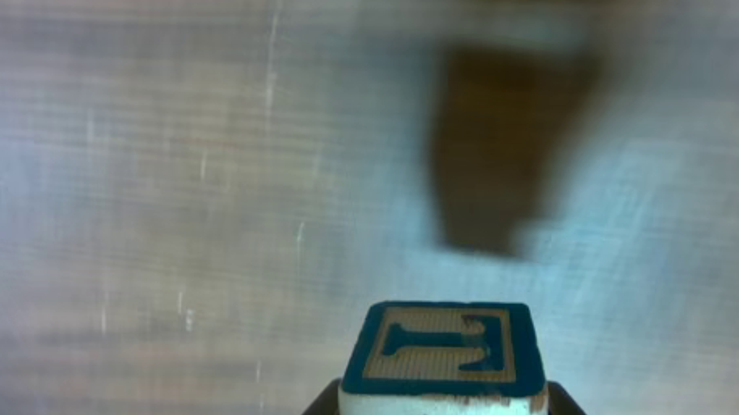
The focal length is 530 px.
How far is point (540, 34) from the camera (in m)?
0.088
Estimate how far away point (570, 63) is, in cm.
9.0
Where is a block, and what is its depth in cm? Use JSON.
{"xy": [442, 388], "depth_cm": 7.5}
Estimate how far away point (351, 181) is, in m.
0.113
